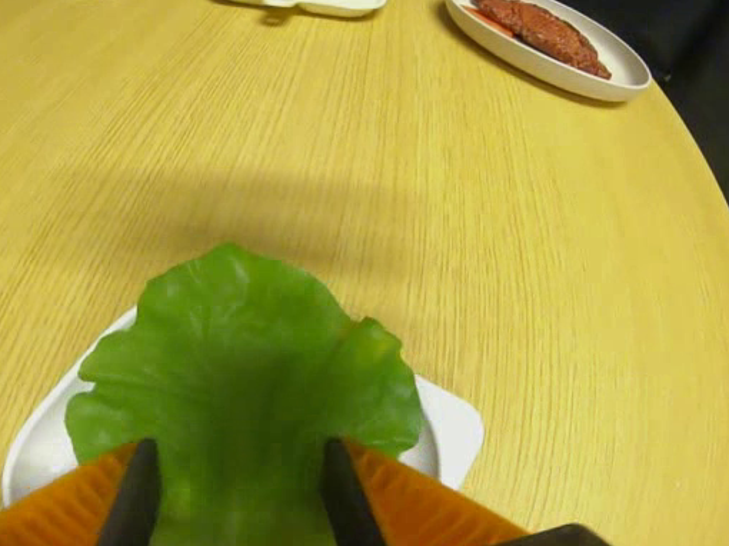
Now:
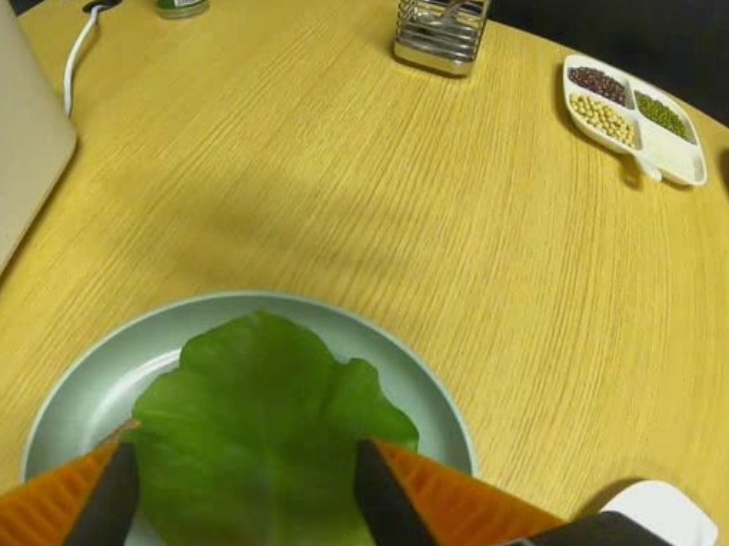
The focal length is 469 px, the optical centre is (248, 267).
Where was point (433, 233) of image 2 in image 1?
[11, 102]
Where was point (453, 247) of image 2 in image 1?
[23, 107]
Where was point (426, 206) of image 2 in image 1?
[16, 86]
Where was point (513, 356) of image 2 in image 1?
[42, 173]
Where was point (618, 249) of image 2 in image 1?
[215, 74]
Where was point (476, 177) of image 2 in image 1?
[76, 56]
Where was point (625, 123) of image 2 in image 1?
out of view
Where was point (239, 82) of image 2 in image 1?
out of view
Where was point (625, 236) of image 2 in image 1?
[233, 64]
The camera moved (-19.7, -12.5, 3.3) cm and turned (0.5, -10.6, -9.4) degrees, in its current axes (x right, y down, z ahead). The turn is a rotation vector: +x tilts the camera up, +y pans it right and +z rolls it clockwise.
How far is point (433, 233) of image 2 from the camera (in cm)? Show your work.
Same point in image 1: (11, 102)
Lens distortion: too large to triangulate
Depth ≈ 26.5 cm
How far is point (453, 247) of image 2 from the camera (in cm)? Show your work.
Same point in image 1: (23, 107)
Lens distortion: too large to triangulate
Depth ≈ 25.9 cm
